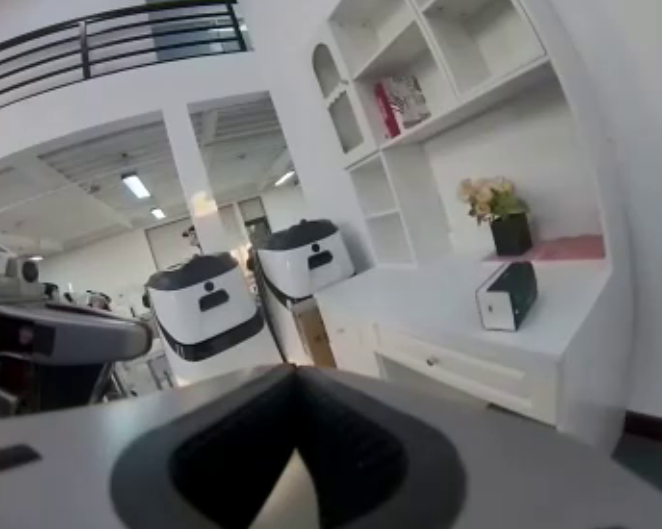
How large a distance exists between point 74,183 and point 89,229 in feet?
6.275

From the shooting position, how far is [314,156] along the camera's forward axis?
2018mm

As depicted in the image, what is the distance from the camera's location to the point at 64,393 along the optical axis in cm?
16.4

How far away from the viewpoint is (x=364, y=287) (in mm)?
1228

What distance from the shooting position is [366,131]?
1.127m

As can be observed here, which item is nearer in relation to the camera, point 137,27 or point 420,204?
point 420,204

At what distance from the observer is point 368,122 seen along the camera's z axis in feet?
3.598

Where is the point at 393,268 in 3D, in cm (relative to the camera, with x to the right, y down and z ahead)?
(28.8, 2.0, 134.3)

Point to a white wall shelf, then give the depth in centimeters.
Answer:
[443,25], 72.3 centimeters

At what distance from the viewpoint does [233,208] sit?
16.465ft

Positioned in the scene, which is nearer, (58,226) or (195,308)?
(195,308)

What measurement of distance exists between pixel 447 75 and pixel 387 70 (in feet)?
1.398

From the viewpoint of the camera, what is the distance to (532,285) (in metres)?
0.576

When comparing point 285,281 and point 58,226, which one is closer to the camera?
point 285,281

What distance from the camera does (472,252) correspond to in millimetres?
1109

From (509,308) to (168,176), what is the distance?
13.445ft

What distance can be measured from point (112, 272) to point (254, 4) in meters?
4.611

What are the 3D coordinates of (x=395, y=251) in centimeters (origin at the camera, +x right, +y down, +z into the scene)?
(30.9, -6.2, 139.0)
